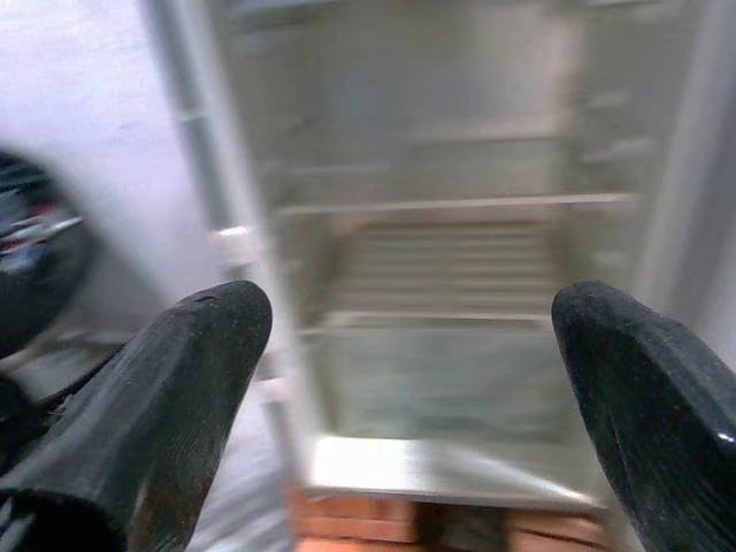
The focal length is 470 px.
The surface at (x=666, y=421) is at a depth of 6.4cm.
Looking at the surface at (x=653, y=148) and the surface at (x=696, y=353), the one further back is the surface at (x=653, y=148).
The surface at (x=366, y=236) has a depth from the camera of 79.7cm.
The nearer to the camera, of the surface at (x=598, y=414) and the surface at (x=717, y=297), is the surface at (x=598, y=414).
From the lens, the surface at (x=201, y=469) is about 7.1cm away.
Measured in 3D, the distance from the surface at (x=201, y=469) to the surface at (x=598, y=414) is 6.7cm.
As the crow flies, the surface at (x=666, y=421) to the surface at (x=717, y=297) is 43.0cm.
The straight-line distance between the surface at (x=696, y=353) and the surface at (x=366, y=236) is 73.6cm.
